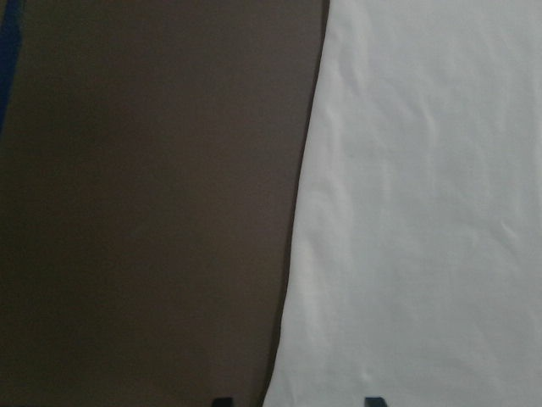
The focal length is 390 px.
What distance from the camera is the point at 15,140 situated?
6.61 inches

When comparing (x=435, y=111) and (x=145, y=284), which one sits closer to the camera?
(x=145, y=284)

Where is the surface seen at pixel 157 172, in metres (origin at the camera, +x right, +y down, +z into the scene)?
(-0.050, -0.015, 0.175)

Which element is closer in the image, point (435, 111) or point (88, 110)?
point (88, 110)

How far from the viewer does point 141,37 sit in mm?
184

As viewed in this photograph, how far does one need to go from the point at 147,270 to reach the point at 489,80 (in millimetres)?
198

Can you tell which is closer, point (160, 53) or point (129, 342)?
point (129, 342)

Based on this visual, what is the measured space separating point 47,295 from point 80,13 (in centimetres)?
12.7

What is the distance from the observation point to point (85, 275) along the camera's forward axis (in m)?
0.163

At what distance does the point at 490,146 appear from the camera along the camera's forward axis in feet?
0.664

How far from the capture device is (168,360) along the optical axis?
0.163 m

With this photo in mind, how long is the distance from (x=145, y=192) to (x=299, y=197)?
0.069 m

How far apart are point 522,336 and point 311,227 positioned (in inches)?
4.54

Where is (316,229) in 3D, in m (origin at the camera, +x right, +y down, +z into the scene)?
(0.021, 0.011, 0.181)

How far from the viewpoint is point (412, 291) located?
183mm

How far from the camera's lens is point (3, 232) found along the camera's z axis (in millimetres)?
161

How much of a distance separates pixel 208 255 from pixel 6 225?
3.29 inches

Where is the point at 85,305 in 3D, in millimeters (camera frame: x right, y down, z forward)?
(-76, 41, 161)

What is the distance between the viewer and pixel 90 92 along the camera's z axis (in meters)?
0.176

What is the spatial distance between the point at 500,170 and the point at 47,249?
0.708 feet

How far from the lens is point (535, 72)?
0.704 feet
